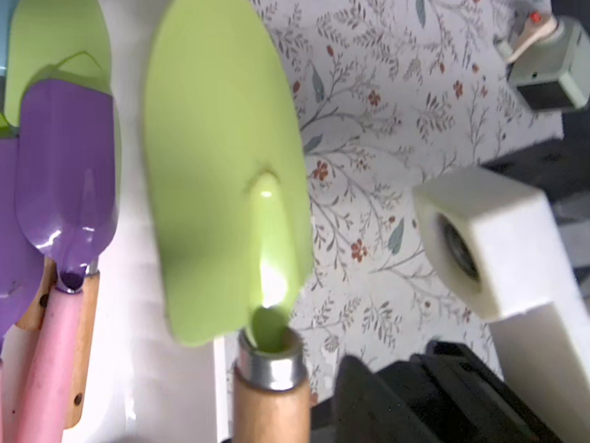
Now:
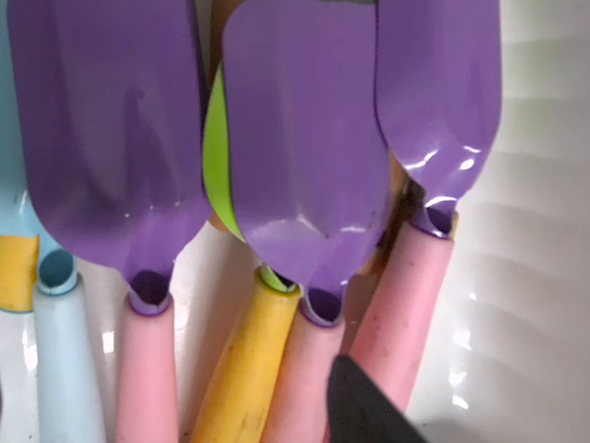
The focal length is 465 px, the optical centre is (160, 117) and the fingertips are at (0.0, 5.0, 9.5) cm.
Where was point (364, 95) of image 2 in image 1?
[7, 201]
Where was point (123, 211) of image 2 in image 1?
out of view
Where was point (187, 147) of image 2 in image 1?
out of view
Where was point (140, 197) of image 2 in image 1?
out of view
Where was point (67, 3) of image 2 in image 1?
out of view
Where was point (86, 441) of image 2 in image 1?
out of view
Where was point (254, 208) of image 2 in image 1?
out of view
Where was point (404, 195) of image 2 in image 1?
[53, 269]
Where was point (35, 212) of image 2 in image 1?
out of view
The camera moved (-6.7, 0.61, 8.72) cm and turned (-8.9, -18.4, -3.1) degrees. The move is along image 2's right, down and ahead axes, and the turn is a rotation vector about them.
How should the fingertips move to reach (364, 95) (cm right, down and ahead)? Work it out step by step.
Same point in image 1: (7, 201)
Lens distortion: small
With the camera's turn undone = (7, 201) rotated by (8.9, 18.4, 3.1) degrees = (161, 121)
Shift in x = 161 - 364 = -203 px
Pixels from centre = 161 - 160 = 1 px
Depth = (focal length · move right - pixels from centre · move ahead) / shift = (465 · (-6.7) - 1 · 8.72) / (-203) = (-3115.5 - 8.72) / (-203) = -3124.22 / (-203) = 15.4 cm
Right of the camera = (x - centre x) · depth / focal length = (364 - 160) · 15.4 / 465 = 6.8 cm
Down from the camera = (y - centre y) · depth / focal length = (95 - 117) · 15.4 / 465 = -0.7 cm
Offset = (right, down, depth) - fingertips = (6.8, -0.7, 15.4) - (0.0, 5.0, 9.5) = (6.8, -5.7, 5.9) cm
Between the fingers? no
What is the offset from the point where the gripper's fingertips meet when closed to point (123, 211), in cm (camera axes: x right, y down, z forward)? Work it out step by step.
Same point in image 1: out of view, so can't triangulate
Depth by eye ≈ 13.7 cm
Right of the camera ≈ -1.1 cm
Down from the camera ≈ 2.6 cm
Offset = (right, down, depth) - fingertips = (-1.1, 2.6, 13.7) - (0.0, 5.0, 9.5) = (-1.1, -2.4, 4.2) cm
Between the fingers? no
